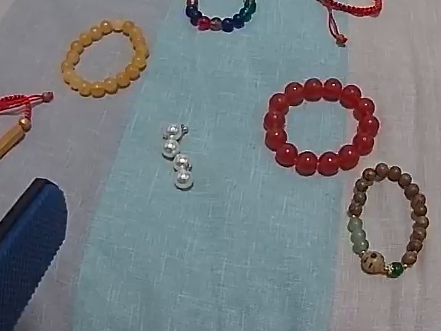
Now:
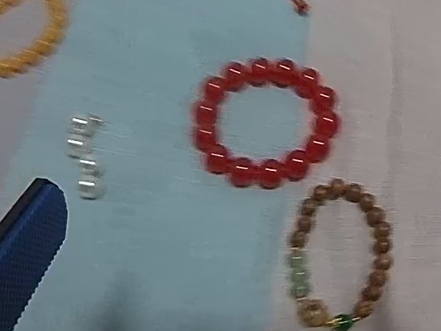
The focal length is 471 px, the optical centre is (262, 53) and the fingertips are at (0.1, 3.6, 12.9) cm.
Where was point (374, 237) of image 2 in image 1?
[412, 206]
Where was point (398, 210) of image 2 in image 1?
[428, 186]
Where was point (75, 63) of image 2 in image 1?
[159, 85]
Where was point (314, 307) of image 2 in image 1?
[373, 256]
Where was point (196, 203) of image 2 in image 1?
[271, 188]
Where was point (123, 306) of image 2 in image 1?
[219, 269]
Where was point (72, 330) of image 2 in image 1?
[176, 293]
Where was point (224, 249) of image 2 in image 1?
[298, 220]
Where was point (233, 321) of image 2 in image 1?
[311, 273]
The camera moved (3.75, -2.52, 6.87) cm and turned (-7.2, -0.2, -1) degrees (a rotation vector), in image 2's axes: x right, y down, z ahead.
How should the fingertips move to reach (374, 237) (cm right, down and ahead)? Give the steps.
In image 1: (412, 206)
Lens distortion: significant, but it mostly cancels in the depth
With the camera's turn undone = (412, 206) rotated by (7.2, 0.2, 1) degrees = (407, 145)
Shift in y = 145 - 237 = -92 px
Pixels from centre = 145 - 53 = 92 px
Depth = (focal length · move down - pixels from centre · move ahead) / shift = (471 · (-2.52) - 92 · 6.87) / (-92) = (-1186.92 - 632.04) / (-92) = -1818.96 / (-92) = 19.8 cm
Right of the camera ≈ 5.1 cm
Down from the camera ≈ 8.3 cm
Offset = (right, down, depth) - fingertips = (5.1, 8.3, 19.8) - (0.1, 3.6, 12.9) = (5.0, 4.7, 6.9) cm
Between the fingers? no
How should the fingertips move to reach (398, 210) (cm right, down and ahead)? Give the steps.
In image 1: (428, 186)
Lens distortion: significant, but it mostly cancels in the depth
With the camera's turn undone = (428, 186) rotated by (7.2, 0.2, 1) degrees = (424, 127)
Shift in y = 127 - 210 = -83 px
Pixels from centre = 127 - 53 = 74 px
Depth = (focal length · move down - pixels from centre · move ahead) / shift = (471 · (-2.52) - 74 · 6.87) / (-83) = (-1186.92 - 508.38) / (-83) = -1695.3 / (-83) = 20.4 cm
Right of the camera ≈ 6.4 cm
Down from the camera ≈ 7.3 cm
Offset = (right, down, depth) - fingertips = (6.4, 7.3, 20.4) - (0.1, 3.6, 12.9) = (6.3, 3.7, 7.5) cm
Between the fingers? no
